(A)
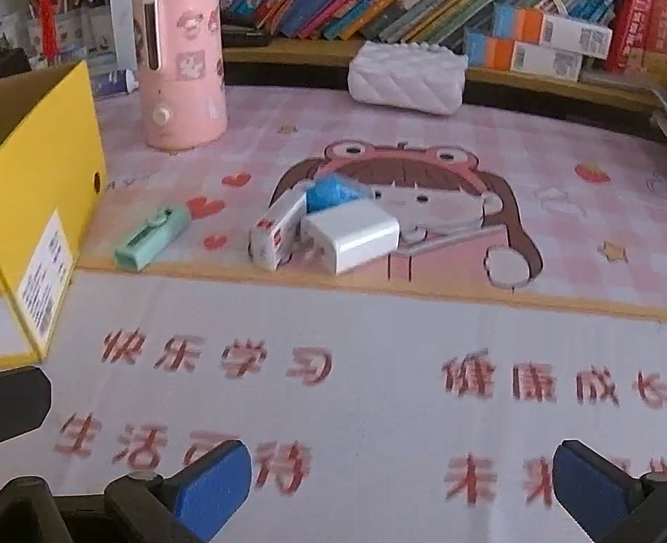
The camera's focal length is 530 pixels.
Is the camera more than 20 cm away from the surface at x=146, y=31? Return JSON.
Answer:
{"answer": true}
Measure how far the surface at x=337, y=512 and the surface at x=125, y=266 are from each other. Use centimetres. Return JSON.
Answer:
{"answer_cm": 22.3}
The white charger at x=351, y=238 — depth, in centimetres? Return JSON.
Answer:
{"answer_cm": 32.9}
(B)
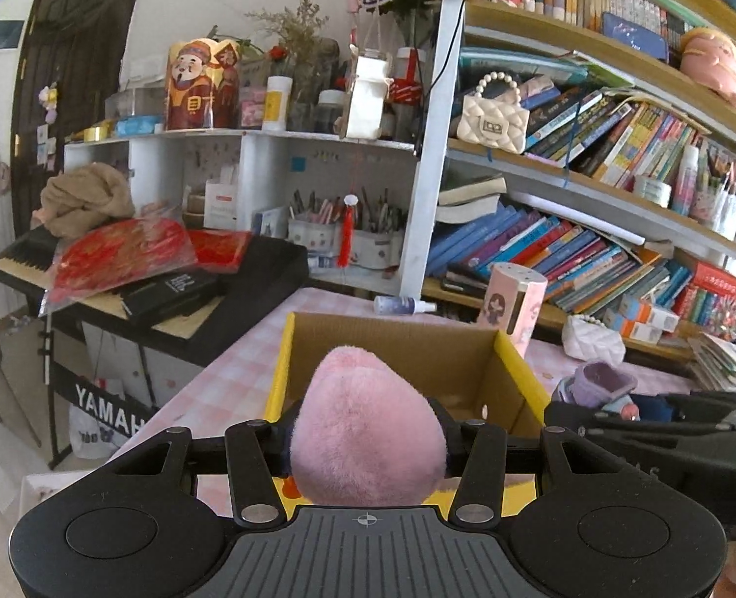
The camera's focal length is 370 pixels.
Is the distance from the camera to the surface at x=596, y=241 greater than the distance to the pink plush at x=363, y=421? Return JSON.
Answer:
{"answer": true}
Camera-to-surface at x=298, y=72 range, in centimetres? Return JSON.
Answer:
{"answer_cm": 70.1}
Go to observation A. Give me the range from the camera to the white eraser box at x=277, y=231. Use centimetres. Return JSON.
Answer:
{"answer_cm": 33.2}
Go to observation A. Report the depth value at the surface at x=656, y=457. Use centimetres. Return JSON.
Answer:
{"answer_cm": 22.4}
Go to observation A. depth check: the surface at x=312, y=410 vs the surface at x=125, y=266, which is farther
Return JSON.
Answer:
{"answer": "surface at x=125, y=266"}
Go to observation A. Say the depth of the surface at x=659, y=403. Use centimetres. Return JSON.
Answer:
{"answer_cm": 25.1}
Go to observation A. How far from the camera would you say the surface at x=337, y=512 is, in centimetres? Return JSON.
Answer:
{"answer_cm": 21.3}
